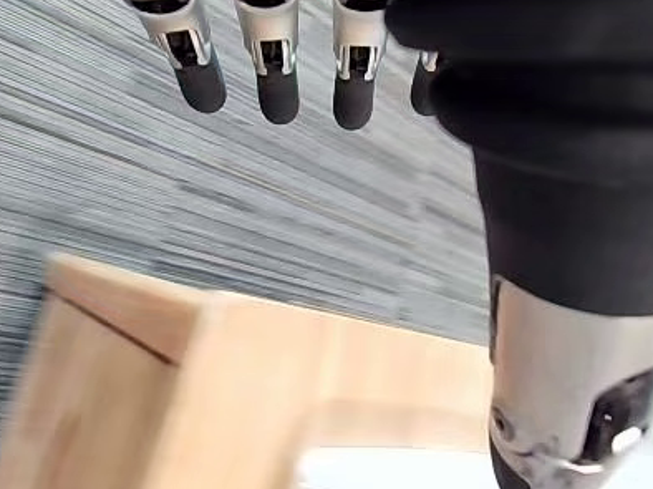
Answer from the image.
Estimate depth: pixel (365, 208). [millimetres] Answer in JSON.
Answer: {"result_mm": 810}
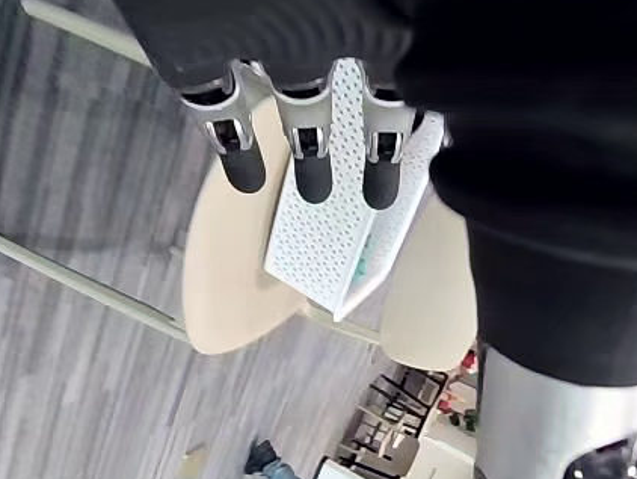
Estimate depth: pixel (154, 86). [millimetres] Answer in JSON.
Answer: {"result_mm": 968}
